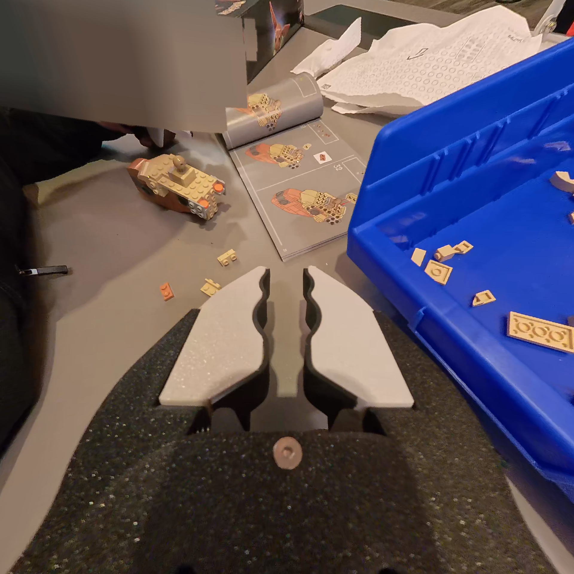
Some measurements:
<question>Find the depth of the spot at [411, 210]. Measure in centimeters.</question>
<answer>15.7</answer>
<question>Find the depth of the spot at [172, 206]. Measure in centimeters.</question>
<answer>25.5</answer>
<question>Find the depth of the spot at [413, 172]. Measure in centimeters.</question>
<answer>13.4</answer>
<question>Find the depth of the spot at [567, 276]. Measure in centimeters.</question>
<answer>16.5</answer>
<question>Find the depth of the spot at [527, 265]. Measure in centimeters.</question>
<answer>17.2</answer>
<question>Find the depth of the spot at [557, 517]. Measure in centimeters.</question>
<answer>11.1</answer>
